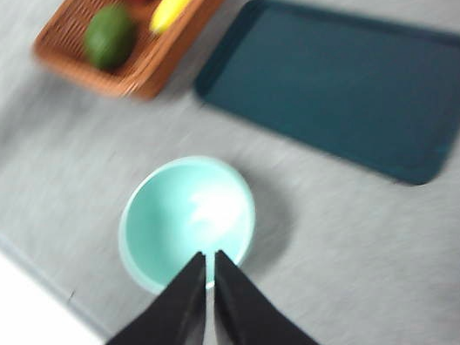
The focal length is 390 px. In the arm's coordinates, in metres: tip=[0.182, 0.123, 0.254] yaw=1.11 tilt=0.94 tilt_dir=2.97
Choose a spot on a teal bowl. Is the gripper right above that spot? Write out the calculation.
Teal bowl: at (186, 221)
Spot straight below the gripper: (313, 344)
Offset right in the picture ~ -0.107 m
Offset up in the picture ~ 0.113 m
Picture right, in the arm's axes = (cos(yaw), sin(yaw)) = (cos(1.11), sin(1.11)) = (0.445, 0.896)
Picture up, in the arm's axes = (-sin(yaw), cos(yaw)) = (-0.896, 0.445)
Move = offset right * picture right + offset up * picture up = -0.107 * (0.445, 0.896) + 0.113 * (-0.896, 0.445) = (-0.149, -0.046) m
Goal = tip + move = (0.182, 0.123) + (-0.149, -0.046) = (0.033, 0.077) m
Length of the move = sqrt((-0.149)**2 + (-0.046)**2) = 0.156 m
Lined up (within 0.02 m)? 0.156 >= 0.02, so no
